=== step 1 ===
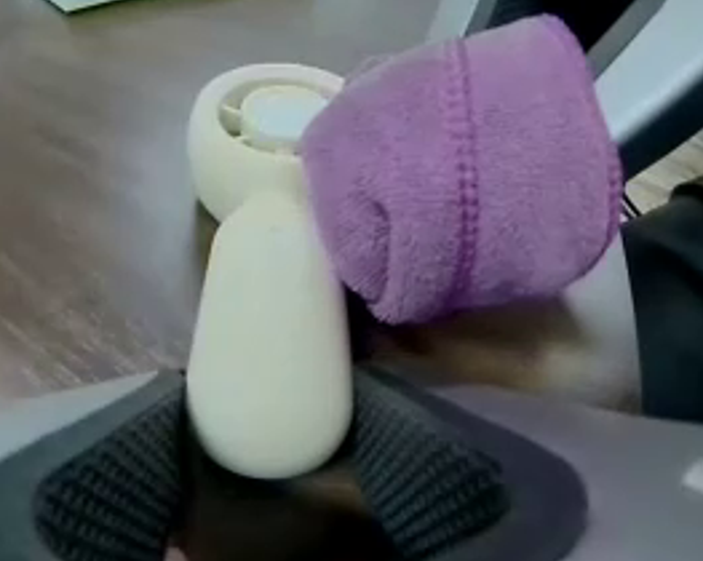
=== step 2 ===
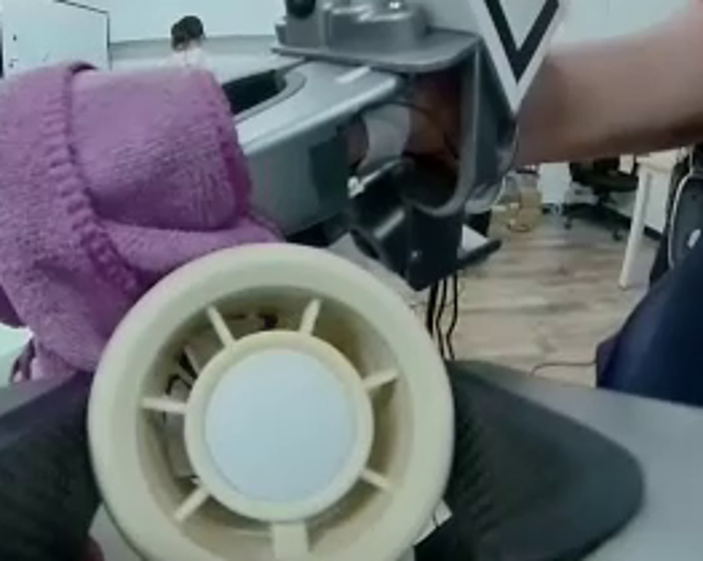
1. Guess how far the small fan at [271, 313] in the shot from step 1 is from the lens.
9.8 centimetres
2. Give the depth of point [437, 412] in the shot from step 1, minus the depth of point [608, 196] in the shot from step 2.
-330.9 centimetres
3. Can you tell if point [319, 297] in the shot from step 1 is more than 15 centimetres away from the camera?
no
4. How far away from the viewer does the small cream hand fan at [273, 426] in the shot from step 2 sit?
7.4 centimetres
